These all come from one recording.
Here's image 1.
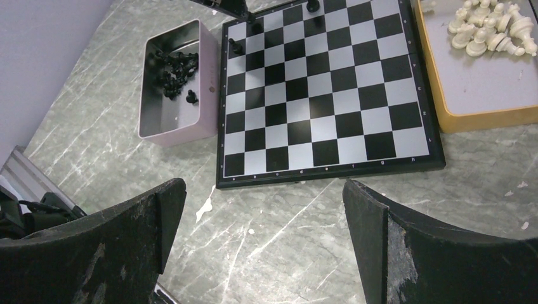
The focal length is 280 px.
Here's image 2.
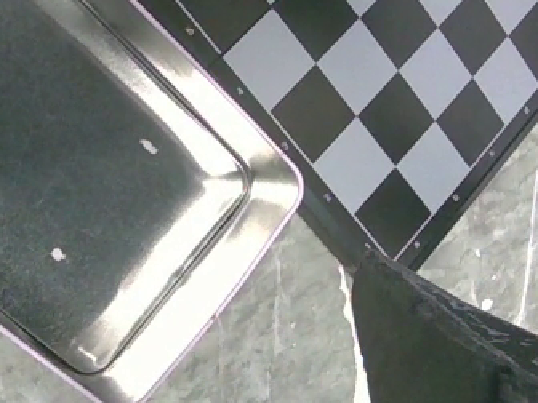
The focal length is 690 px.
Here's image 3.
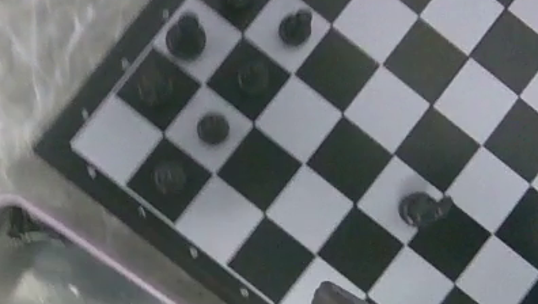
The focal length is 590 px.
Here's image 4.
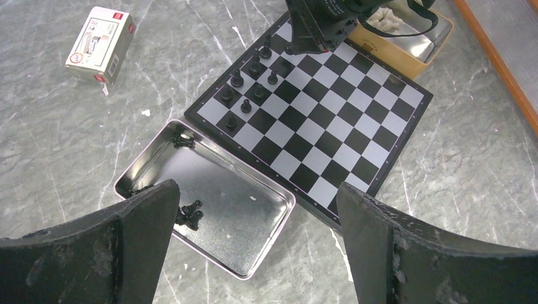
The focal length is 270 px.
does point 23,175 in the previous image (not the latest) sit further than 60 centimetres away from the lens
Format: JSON {"estimate": false}
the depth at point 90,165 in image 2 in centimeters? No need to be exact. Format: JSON {"estimate_cm": 28}
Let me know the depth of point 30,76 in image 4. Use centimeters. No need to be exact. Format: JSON {"estimate_cm": 40}
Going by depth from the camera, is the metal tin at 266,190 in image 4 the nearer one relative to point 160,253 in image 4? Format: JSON {"estimate": false}
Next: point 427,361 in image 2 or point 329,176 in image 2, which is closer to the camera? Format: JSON {"estimate": "point 427,361 in image 2"}
